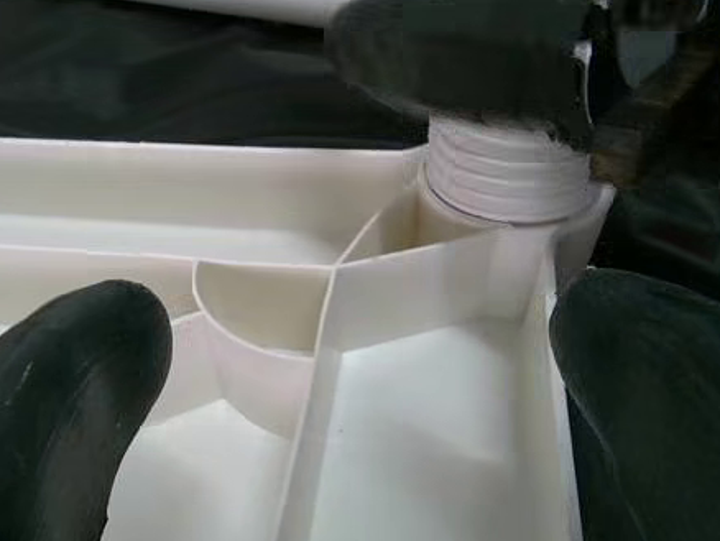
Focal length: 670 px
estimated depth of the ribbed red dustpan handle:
Not found.
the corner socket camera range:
0.176 m.
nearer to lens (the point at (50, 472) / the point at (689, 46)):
The point at (50, 472).
